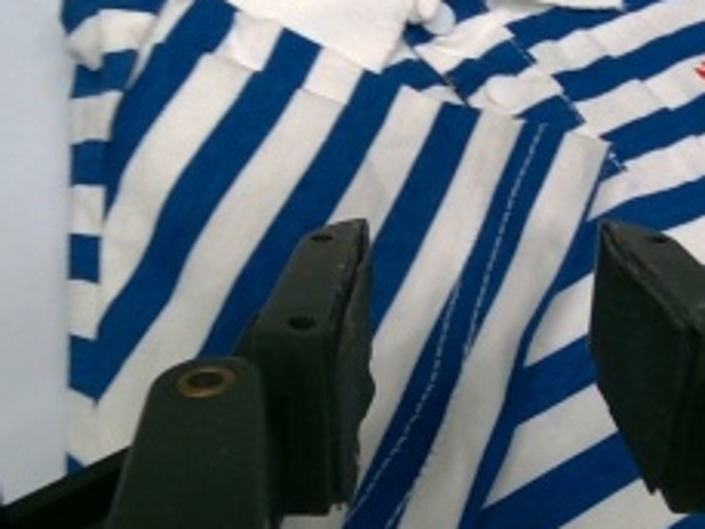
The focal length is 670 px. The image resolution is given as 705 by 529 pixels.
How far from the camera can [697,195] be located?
0.142 meters

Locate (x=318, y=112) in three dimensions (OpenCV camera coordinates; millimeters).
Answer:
(-6, -32, 142)

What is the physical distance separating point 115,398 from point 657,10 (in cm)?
15.5

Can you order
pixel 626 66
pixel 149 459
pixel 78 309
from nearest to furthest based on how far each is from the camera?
pixel 149 459 → pixel 78 309 → pixel 626 66

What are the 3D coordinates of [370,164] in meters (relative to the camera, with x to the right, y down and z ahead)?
(0.004, -0.021, 0.141)

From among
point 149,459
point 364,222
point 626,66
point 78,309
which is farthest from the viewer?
point 626,66

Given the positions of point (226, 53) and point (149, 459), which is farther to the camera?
point (226, 53)

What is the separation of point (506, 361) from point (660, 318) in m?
0.051

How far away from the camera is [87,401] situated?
0.122 meters

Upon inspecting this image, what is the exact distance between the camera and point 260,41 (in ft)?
0.484

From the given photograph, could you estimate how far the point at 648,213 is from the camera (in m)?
0.139

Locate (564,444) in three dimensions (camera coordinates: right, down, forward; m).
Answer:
(0.040, 0.034, 0.122)

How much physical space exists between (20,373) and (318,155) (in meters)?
0.069

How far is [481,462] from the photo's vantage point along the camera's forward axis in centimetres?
11.8

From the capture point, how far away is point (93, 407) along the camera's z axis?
0.398ft

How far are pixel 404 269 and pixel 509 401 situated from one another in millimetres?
33

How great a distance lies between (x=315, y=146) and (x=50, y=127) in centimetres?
6.0

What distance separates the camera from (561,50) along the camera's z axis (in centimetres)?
15.9

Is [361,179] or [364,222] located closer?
[364,222]

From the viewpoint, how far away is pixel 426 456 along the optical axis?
118 millimetres

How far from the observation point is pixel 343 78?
14.9cm

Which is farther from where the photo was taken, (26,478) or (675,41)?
(675,41)
